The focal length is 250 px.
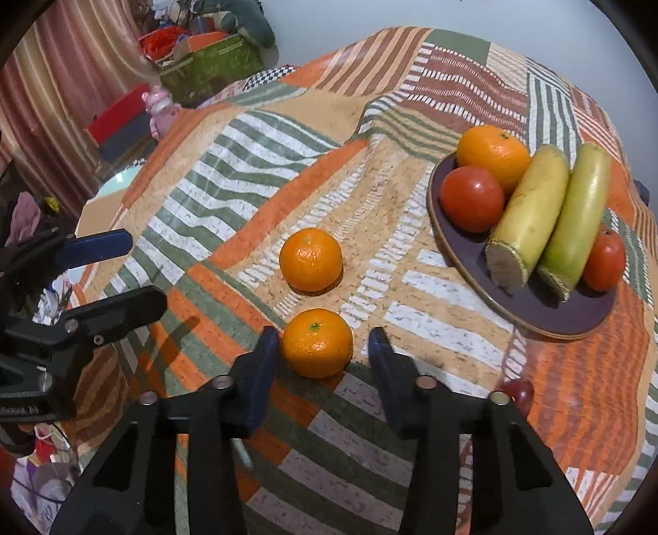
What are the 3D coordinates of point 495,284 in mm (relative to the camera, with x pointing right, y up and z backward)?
(105, -7, -128)

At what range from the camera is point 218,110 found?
0.774ft

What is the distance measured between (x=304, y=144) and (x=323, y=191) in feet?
0.243

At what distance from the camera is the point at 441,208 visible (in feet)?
0.522

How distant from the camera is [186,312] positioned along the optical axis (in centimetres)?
13.5

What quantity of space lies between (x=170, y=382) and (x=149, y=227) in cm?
17.1

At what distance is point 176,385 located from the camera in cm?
10.8

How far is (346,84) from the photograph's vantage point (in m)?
0.296

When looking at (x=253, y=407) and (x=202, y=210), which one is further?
(x=202, y=210)

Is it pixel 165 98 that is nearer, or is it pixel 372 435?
pixel 372 435

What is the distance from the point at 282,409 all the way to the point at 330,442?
2.8cm

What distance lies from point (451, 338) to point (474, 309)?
0.074 ft

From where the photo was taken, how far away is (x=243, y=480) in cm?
7.9

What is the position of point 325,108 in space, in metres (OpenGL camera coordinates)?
(0.005, 0.206, -0.273)

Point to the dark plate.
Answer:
(547,312)

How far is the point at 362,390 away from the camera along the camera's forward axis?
11.3cm

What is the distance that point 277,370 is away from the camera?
0.396 feet

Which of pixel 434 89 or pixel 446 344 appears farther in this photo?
pixel 434 89
